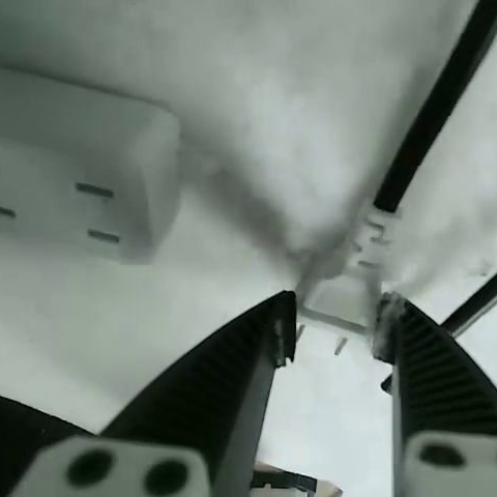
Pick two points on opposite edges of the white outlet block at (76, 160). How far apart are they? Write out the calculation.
Actual span ≈ 3.3 cm
Endpoints: (58, 242), (93, 91)
Span in the image = sqrt((93 - 58)^2 + (242 - 91)^2) = 155 px
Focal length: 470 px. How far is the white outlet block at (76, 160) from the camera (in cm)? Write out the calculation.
Depth = focal length * actual span / span in the image = 470 * 3.3 / 155 = 10.0 cm
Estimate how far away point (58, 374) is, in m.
0.195
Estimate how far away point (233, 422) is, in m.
0.086
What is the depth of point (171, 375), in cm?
9.7
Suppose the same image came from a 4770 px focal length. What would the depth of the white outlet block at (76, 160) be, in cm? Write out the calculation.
Depth = focal length * actual span / span in the image = 4770 * 3.3 / 155 = 101.6 cm
